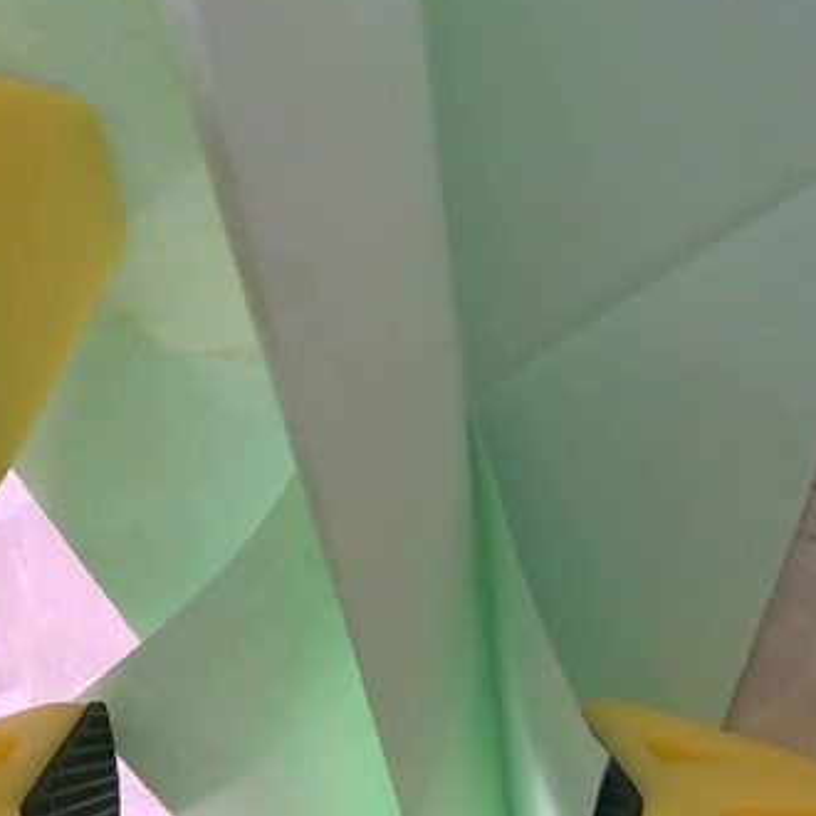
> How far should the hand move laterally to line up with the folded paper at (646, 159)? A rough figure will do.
right: 1 inch
